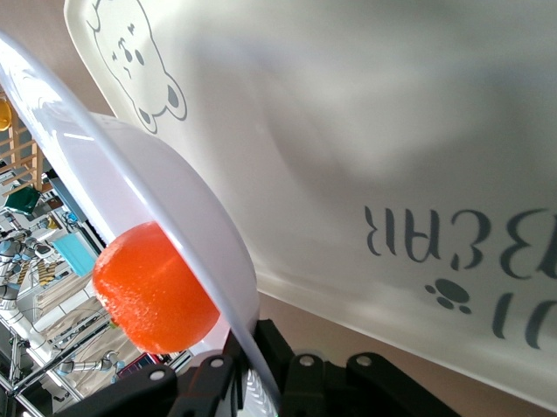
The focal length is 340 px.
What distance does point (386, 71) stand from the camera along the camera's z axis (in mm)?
117

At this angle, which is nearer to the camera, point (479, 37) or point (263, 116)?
point (479, 37)

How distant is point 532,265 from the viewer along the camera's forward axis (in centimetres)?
11.6

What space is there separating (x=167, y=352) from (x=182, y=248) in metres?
0.09

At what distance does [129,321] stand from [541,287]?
175 millimetres

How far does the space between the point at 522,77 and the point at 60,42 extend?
417mm

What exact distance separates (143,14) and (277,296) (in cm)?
23.2

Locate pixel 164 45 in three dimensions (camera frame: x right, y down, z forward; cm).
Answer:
(-7.1, -10.3, 21.1)

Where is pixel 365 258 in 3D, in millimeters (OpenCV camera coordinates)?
(48, 27, 184)

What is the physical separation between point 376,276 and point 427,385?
0.09 metres

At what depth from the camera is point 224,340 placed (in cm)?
21.6

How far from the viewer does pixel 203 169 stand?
27.1cm

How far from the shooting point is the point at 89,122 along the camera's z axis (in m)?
0.10

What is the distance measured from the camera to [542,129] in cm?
9.3

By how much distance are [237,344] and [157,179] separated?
0.07m

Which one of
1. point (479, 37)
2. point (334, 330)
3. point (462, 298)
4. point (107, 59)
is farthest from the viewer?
point (107, 59)

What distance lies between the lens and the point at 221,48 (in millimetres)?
174

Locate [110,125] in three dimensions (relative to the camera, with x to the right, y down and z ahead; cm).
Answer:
(-5.7, -2.8, 11.4)

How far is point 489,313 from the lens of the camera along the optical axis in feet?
0.47

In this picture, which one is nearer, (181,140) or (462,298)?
(462,298)

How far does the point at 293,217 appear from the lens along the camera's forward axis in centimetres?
21.4

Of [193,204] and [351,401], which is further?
[193,204]

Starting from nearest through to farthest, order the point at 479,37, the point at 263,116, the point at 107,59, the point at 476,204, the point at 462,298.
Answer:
the point at 479,37, the point at 476,204, the point at 462,298, the point at 263,116, the point at 107,59
